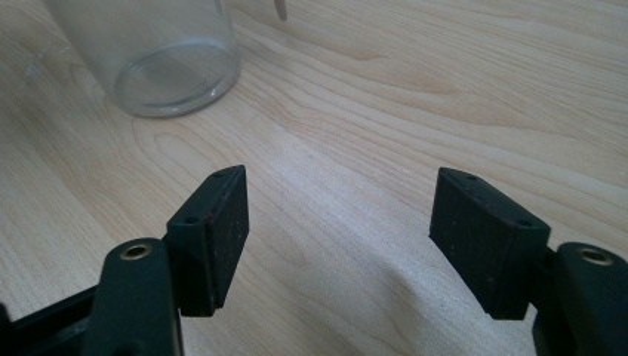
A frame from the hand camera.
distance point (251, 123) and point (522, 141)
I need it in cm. Around 13.6 centimeters, point to point.
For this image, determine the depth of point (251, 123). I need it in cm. About 16.8 centimeters.
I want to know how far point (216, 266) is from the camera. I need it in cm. It's about 7.3 centimeters away.
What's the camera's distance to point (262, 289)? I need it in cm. About 11.9 centimeters.
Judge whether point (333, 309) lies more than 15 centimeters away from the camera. no
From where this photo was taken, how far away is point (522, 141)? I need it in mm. About 157 millimeters.
